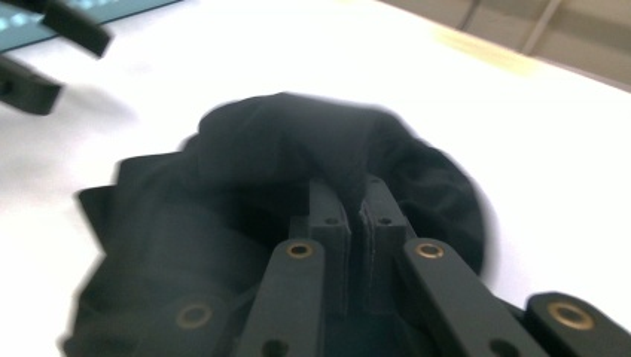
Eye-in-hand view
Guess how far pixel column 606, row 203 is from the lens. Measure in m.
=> 0.215 m.
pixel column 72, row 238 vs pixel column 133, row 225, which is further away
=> Pixel column 72, row 238.
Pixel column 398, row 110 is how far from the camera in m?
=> 0.268 m.
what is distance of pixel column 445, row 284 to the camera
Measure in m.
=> 0.062 m.
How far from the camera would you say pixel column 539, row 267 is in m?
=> 0.183 m.
